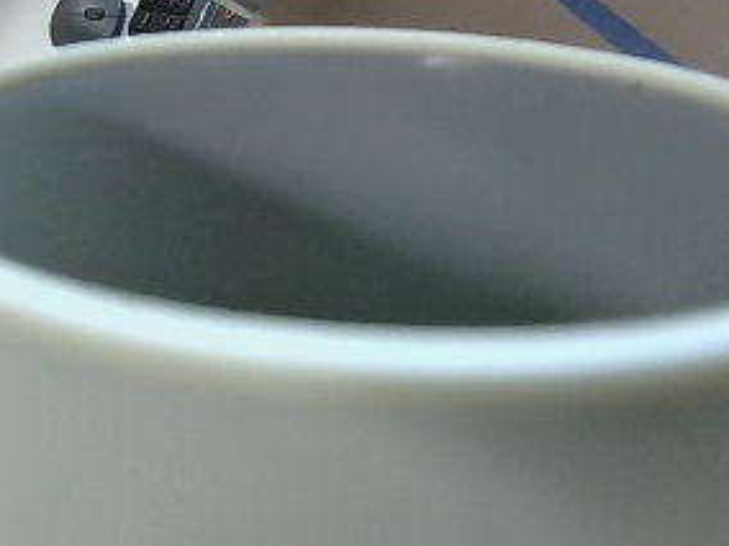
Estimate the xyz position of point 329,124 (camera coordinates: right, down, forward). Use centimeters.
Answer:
(-0.4, -1.8, 14.0)

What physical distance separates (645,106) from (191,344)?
8.9 centimetres

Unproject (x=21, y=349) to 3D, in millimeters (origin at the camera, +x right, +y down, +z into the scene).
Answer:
(-24, 6, 82)

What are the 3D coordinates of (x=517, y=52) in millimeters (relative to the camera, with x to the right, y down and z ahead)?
(19, -28, 151)

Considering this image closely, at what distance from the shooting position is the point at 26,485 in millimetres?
87

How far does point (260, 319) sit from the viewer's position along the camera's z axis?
14.4cm

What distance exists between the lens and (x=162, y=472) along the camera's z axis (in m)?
0.08

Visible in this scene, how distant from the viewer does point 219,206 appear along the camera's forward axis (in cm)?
13.9

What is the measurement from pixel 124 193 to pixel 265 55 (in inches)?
0.93

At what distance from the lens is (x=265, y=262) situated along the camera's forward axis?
14.3 cm

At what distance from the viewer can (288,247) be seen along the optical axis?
144 millimetres

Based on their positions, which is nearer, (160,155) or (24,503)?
(24,503)

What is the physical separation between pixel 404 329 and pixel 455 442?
7.1cm

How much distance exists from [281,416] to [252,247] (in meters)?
0.07

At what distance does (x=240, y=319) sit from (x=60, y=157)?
3.0 cm

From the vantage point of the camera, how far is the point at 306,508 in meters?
0.08

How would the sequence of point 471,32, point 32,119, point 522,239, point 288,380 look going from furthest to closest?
point 471,32 → point 522,239 → point 32,119 → point 288,380

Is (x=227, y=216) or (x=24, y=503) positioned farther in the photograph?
(x=227, y=216)

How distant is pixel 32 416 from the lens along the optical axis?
3.32 inches

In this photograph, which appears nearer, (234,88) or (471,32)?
(234,88)

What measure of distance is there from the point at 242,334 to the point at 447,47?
76 millimetres

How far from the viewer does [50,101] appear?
12.6cm

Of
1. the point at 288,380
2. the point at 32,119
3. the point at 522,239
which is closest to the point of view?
the point at 288,380
